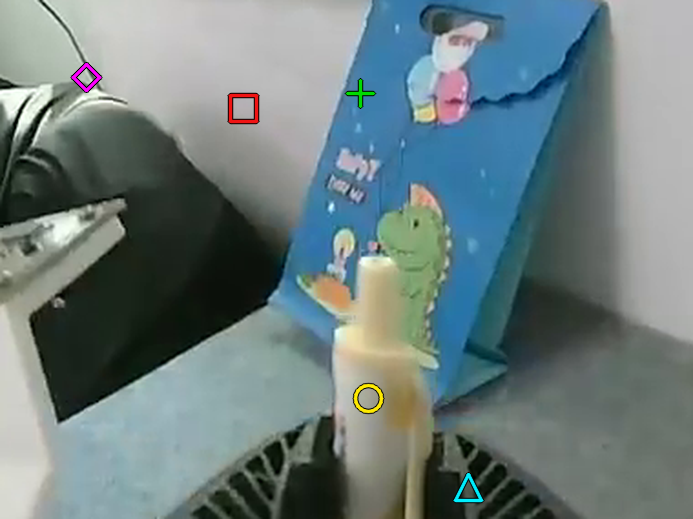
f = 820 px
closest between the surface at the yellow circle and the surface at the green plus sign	surface at the yellow circle
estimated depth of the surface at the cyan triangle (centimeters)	11
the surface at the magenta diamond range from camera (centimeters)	112
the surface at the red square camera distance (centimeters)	83
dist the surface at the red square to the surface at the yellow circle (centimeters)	74
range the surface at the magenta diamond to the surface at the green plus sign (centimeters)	64
